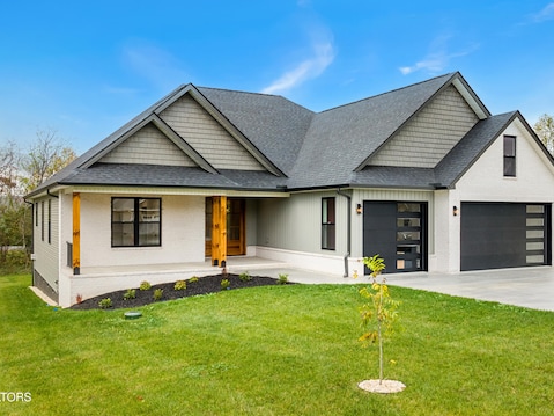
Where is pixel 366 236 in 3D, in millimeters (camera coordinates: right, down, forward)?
(2495, 810, 15109)

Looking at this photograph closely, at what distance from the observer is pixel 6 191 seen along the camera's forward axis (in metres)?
29.9

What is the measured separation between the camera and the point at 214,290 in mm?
13090

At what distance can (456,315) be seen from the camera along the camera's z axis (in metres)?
9.18

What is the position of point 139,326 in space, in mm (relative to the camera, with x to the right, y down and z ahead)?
(-2361, 2032, 9555)

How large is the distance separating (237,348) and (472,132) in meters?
12.7

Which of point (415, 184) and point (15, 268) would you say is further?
point (15, 268)

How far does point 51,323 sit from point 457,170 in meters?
11.4

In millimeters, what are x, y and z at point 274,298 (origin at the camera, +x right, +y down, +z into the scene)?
(-43, 1889, 11427)

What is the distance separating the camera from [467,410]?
507 centimetres

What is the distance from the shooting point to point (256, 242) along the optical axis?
20206 mm

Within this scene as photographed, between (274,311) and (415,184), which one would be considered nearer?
(274,311)

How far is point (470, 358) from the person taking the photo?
668 cm

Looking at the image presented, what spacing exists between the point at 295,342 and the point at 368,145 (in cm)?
958

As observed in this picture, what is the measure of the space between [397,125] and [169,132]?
22.2 ft

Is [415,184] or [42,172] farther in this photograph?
[42,172]

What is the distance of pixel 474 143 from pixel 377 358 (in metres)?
11.6

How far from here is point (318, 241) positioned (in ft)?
53.8

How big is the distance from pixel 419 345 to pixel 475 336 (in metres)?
1.07

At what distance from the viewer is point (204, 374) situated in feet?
21.4

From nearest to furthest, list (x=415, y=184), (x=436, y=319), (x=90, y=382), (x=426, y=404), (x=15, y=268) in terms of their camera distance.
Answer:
(x=426, y=404) → (x=90, y=382) → (x=436, y=319) → (x=415, y=184) → (x=15, y=268)

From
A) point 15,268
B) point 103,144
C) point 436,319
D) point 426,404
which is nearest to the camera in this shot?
point 426,404

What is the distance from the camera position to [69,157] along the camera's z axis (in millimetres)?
32119
